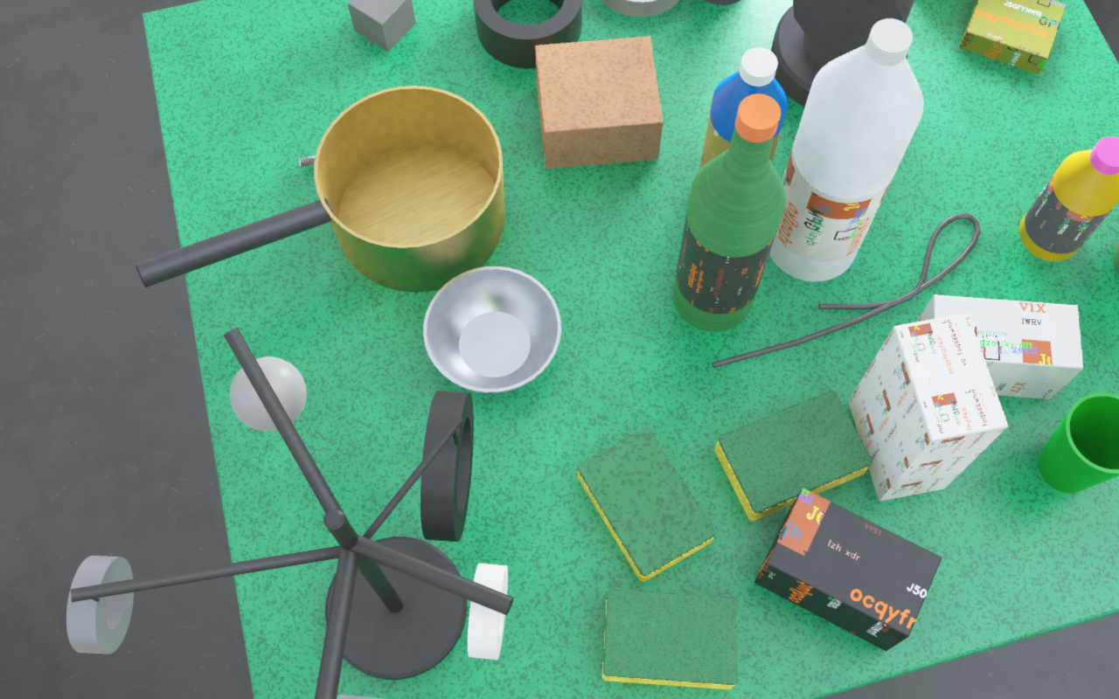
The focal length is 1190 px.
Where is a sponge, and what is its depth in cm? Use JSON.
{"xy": [792, 454], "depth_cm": 102.2}
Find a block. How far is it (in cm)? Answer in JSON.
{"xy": [382, 20], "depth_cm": 119.1}
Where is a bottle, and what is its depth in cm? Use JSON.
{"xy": [1073, 203], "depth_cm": 104.3}
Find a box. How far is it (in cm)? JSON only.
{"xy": [848, 570], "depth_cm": 94.1}
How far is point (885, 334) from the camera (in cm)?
110.2
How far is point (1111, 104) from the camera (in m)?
1.198
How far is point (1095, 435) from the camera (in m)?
1.027
